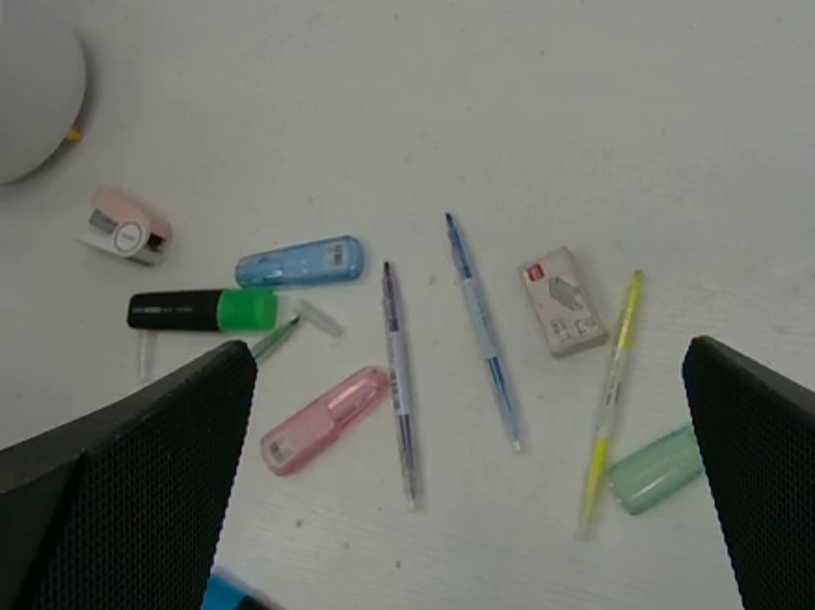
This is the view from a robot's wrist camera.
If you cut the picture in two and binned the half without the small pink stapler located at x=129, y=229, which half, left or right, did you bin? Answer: Right
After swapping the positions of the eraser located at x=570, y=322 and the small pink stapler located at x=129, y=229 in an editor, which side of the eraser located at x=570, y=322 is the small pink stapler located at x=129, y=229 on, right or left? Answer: Right
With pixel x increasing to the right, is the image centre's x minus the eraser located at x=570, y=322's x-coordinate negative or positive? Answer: Negative
